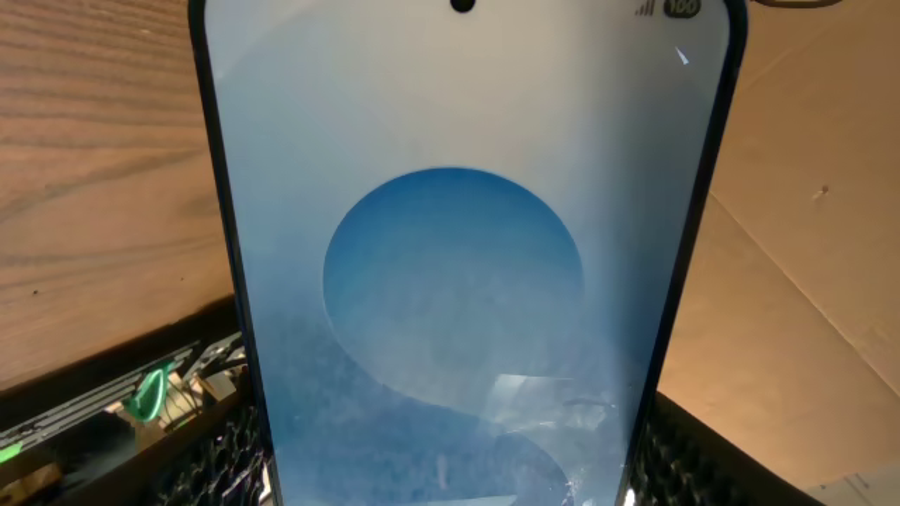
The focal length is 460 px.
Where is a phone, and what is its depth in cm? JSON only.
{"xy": [464, 323], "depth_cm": 7.7}
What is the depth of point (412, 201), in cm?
7.0
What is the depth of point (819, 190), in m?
0.69
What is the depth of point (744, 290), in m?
0.77
